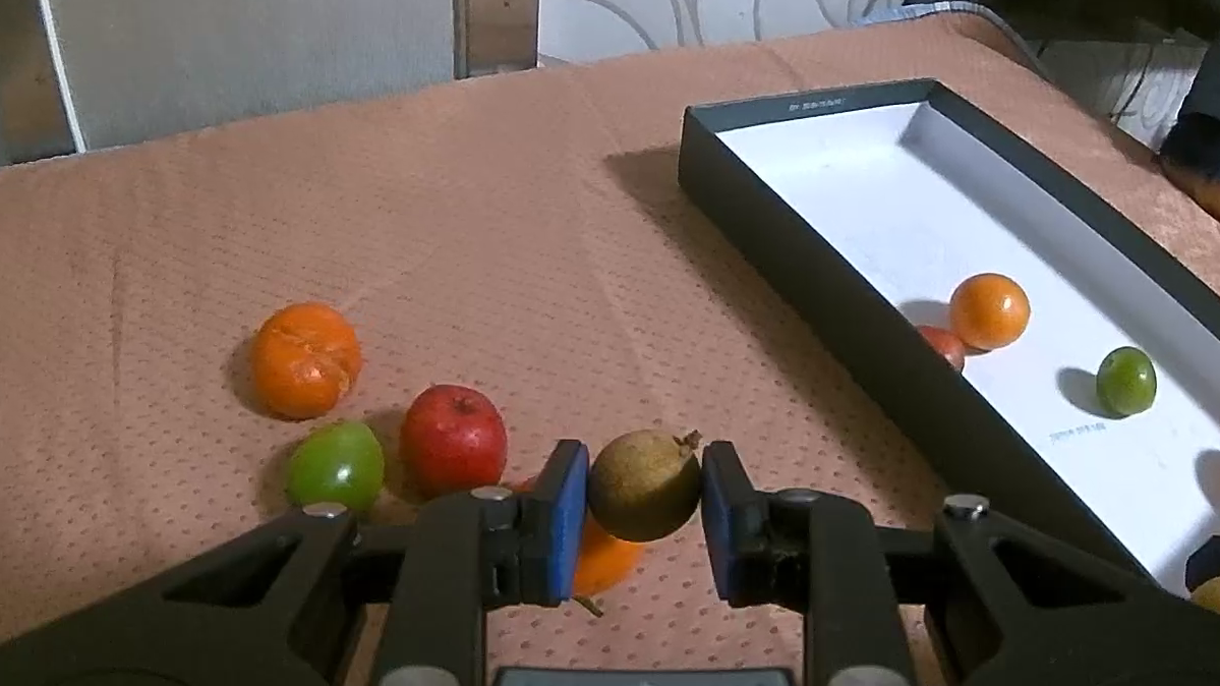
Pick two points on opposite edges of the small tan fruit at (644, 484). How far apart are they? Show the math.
Physical size ~ 2.3 cm
Edge pixels: (644, 430), (644, 541)
Apparent size = 541 - 430 = 111 px
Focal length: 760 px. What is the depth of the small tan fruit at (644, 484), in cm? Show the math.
Distance from the camera = focal length * physical size / apparent size = 760 * 2.3 / 111 = 15.7 cm
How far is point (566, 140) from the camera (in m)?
0.398
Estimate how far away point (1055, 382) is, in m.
0.288
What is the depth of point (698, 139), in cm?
34.1
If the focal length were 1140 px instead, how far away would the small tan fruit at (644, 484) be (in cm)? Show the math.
Distance from the camera = focal length * physical size / apparent size = 1140 * 2.3 / 111 = 23.6 cm
